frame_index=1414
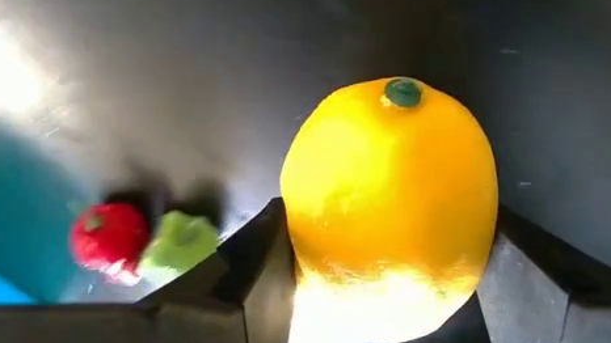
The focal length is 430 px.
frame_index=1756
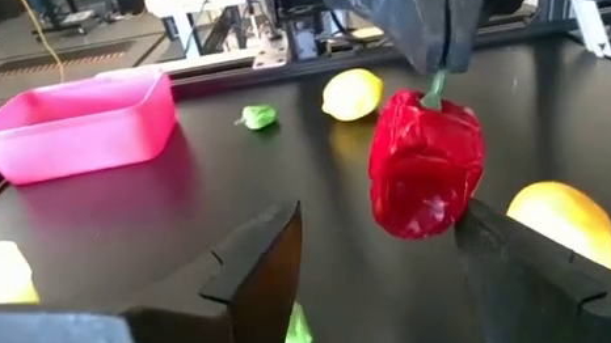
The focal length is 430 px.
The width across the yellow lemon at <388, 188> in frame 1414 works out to 43 mm.
